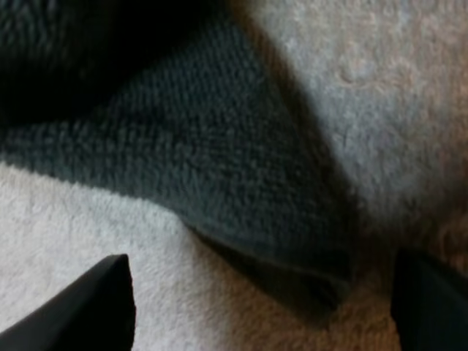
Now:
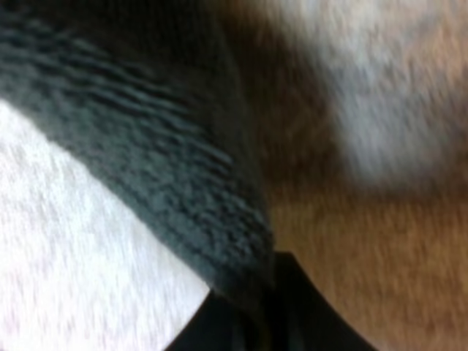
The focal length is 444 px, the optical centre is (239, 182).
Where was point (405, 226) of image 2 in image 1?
out of view
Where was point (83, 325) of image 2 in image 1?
out of view
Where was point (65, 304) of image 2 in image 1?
out of view
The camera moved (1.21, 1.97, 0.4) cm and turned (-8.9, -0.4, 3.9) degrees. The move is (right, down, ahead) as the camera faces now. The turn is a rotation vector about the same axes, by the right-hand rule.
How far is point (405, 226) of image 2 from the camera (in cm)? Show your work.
Same point in image 1: out of view, so can't triangulate
Depth ≈ 13.3 cm
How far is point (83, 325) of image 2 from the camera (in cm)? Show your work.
Same point in image 1: out of view, so can't triangulate
Depth ≈ 19.8 cm
